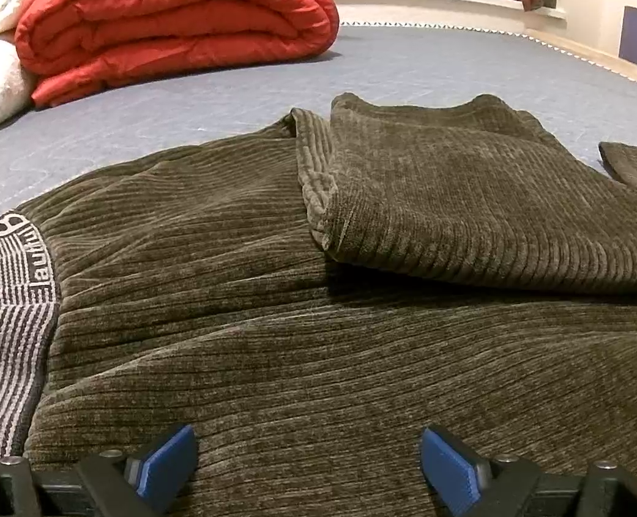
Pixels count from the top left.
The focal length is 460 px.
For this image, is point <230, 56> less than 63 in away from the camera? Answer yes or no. yes
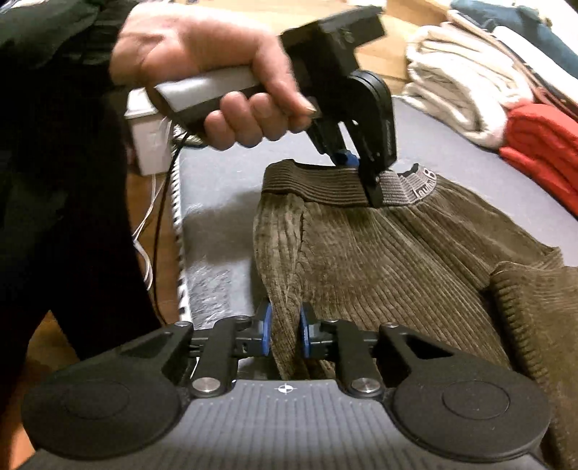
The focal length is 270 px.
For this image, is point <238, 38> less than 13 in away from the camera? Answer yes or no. yes
